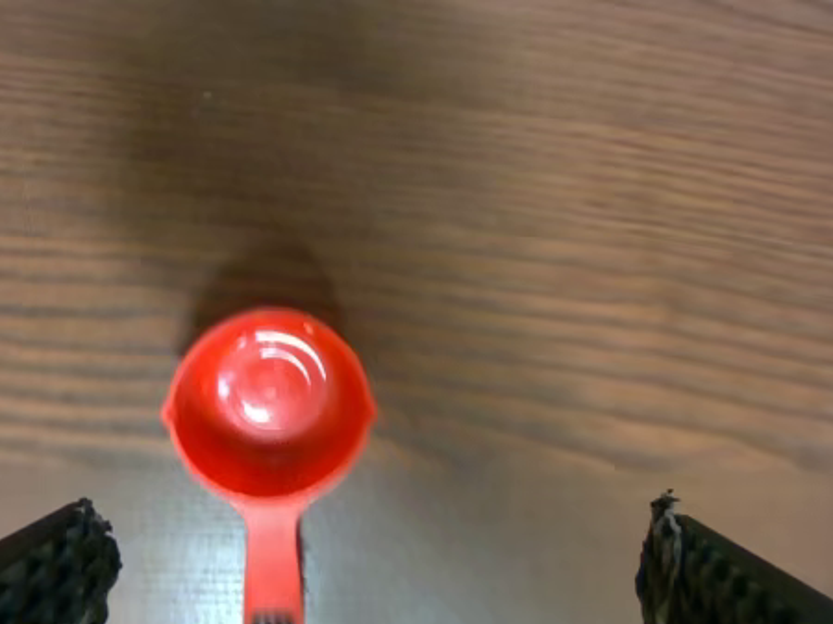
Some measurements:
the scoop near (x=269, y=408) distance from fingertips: 4.9 inches.
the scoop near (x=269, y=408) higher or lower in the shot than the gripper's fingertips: Higher.
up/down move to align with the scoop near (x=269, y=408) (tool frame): 1.8 inches down.
